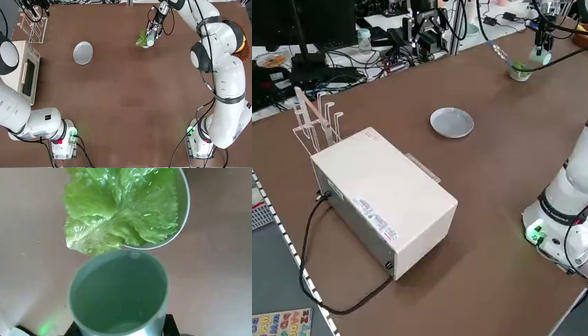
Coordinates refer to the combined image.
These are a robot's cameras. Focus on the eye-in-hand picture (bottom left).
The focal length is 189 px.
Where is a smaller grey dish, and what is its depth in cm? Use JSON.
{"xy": [183, 204], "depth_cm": 17.3}
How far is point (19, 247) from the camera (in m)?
0.414
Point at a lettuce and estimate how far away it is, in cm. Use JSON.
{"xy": [116, 192], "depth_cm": 18.8}
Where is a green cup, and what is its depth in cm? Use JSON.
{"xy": [119, 299], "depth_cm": 17.2}
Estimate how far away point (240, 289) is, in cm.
26.2
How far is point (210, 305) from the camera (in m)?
0.302
